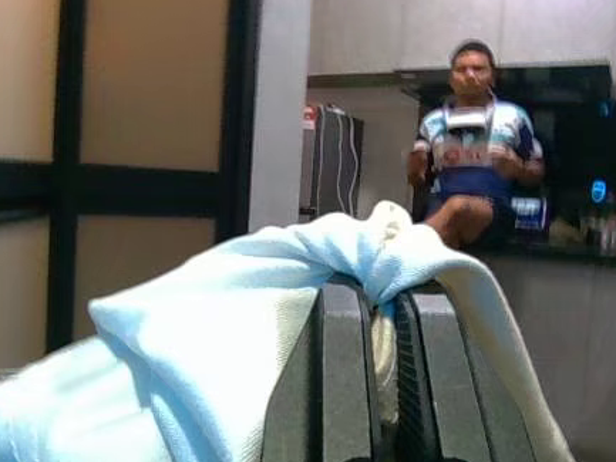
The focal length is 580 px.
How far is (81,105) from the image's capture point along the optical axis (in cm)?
89.1

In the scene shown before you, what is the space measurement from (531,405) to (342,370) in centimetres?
4.4

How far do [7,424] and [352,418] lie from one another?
0.09 meters

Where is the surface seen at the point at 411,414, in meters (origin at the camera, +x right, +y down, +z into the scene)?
(0.014, 0.024, 0.077)

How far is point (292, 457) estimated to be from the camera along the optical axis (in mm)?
70

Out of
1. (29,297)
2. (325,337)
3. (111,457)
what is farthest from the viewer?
(29,297)

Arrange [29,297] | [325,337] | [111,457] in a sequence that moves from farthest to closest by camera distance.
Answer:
1. [29,297]
2. [111,457]
3. [325,337]

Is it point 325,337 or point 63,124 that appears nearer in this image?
point 325,337

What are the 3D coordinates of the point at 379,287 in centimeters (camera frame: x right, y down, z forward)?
(1.3, 1.0, 10.1)

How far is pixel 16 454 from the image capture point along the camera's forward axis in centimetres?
11.5

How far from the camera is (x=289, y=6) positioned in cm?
113.8

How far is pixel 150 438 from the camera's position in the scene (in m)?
0.10

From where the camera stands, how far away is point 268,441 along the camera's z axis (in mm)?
72

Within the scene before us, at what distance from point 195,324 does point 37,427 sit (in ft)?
0.13

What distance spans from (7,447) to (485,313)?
0.321 feet

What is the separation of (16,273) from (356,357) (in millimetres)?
847

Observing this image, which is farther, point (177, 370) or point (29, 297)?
point (29, 297)

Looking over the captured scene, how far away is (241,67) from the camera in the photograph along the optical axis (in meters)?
1.02

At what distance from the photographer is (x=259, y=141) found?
1.11 m

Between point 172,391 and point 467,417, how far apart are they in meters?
0.05

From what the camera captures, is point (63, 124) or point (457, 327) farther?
point (63, 124)

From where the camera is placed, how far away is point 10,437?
4.64 inches

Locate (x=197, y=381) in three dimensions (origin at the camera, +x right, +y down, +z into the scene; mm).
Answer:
(-18, 24, 92)
